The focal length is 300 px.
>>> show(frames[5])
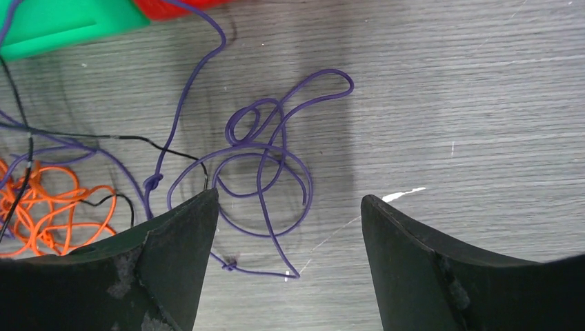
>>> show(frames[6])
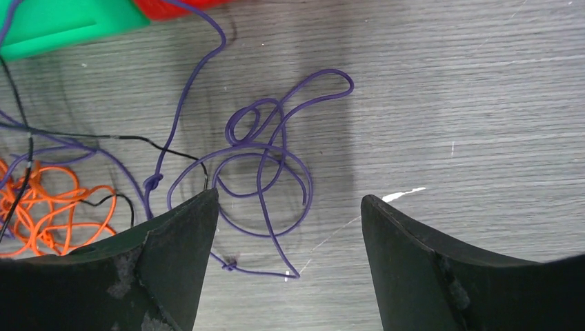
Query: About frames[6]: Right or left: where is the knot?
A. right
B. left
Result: B
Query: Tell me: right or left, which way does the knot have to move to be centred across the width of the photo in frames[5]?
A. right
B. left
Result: A
